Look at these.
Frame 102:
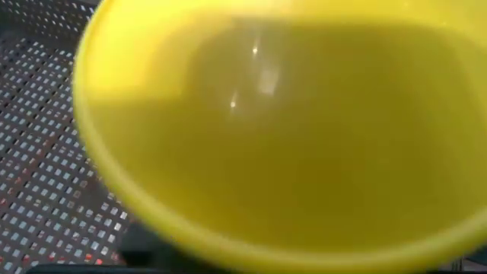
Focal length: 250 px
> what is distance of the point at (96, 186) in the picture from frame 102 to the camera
It's about 25.6 centimetres away.
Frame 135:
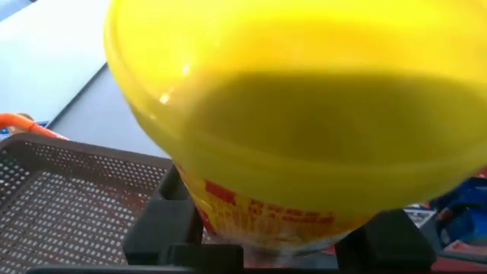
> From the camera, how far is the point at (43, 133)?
It's roughly 45.8 centimetres from the lens.
